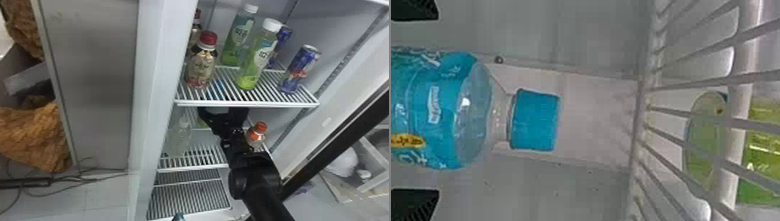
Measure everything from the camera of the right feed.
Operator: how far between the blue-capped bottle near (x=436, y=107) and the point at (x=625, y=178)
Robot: 22.5 cm
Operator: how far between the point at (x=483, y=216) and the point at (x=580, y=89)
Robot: 16.6 cm
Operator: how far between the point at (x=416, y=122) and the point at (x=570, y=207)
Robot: 21.7 cm
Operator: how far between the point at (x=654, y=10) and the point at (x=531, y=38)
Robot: 12.0 cm
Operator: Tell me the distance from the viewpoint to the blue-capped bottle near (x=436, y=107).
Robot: 13.3 cm
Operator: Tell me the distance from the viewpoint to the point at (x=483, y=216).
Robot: 31.9 cm
